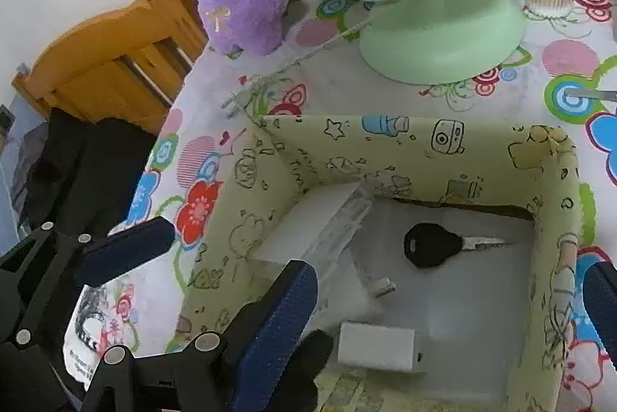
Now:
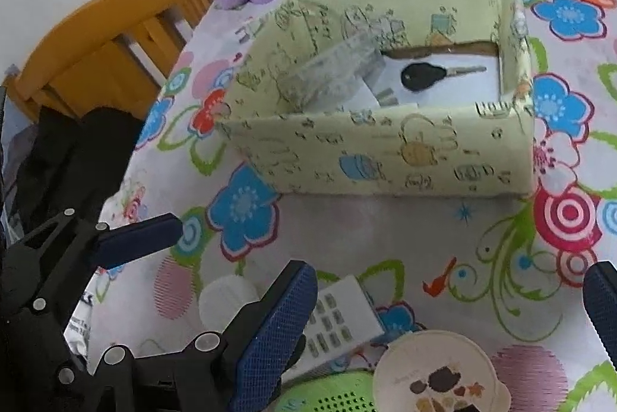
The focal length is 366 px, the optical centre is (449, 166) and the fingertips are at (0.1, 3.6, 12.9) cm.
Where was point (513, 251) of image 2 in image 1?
out of view
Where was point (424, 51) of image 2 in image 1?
[438, 205]
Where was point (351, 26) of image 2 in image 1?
[340, 173]
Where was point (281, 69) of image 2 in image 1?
[250, 240]
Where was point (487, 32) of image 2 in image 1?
[523, 201]
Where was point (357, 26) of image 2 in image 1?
[349, 174]
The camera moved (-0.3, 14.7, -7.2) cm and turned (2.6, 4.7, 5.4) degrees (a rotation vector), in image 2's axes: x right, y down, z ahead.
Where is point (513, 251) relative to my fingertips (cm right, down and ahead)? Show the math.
In image 1: out of view, so can't triangulate
Estimated depth ~ 24.1 cm
Right of the camera ~ 4.4 cm
Down from the camera ~ 5.8 cm
Offset = (right, down, depth) - fingertips = (4.4, 5.8, 24.1) - (0.1, 3.6, 12.9) = (4.3, 2.2, 11.2) cm
Between the fingers? no
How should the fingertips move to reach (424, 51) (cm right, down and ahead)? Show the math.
In image 1: (438, 205)
Lens distortion: small
Corrected for the turn = (438, 205) rotated by (-2.6, -4.7, -5.4) degrees = (412, 224)
Shift in y = 224 - 51 = 173 px
Pixels from centre = 224 - 166 = 58 px
Depth = (focal length * move down - pixels from centre * move ahead) / shift = (366 * 14.7 - 58 * (-7.2)) / 173 = (5380.2 - (-417.6)) / 173 = 5797.8 / 173 = 33.5 cm
Right of the camera ~ -2.3 cm
Down from the camera ~ -10.9 cm
Offset = (right, down, depth) - fingertips = (-2.3, -10.9, 33.5) - (0.1, 3.6, 12.9) = (-2.4, -14.5, 20.6) cm
Between the fingers? no
